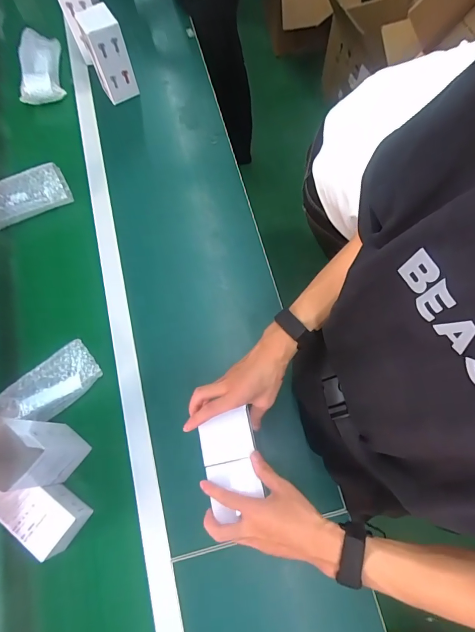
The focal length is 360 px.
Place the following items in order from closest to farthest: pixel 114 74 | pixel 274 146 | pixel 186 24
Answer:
1. pixel 114 74
2. pixel 186 24
3. pixel 274 146

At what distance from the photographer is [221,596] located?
0.655 metres

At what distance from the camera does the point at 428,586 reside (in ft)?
1.103

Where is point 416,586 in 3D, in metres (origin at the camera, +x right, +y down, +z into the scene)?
(0.171, 0.258, 0.340)

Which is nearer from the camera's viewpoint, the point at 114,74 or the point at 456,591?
the point at 456,591

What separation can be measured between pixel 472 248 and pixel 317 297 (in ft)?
0.762

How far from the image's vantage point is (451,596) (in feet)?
1.069

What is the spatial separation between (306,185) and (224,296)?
27.3 cm

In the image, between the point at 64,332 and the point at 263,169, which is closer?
the point at 64,332

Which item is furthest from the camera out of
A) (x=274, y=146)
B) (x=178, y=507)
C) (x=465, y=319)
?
(x=274, y=146)

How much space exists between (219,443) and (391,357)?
26.6 centimetres

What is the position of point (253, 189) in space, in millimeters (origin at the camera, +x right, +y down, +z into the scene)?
(80, -647, 1889)

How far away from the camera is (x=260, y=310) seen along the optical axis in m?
0.747

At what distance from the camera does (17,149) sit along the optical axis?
108.9 centimetres

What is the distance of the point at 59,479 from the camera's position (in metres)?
0.606

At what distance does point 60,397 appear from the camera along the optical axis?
64.1cm

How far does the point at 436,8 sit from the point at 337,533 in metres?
1.352

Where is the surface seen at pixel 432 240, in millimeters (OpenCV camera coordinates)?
(142, -55, 265)

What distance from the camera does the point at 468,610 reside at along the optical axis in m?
0.319

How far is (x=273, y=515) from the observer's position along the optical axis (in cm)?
41.8

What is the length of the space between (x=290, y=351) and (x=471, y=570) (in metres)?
0.280

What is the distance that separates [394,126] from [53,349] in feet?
3.312

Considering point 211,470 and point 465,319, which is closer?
point 465,319
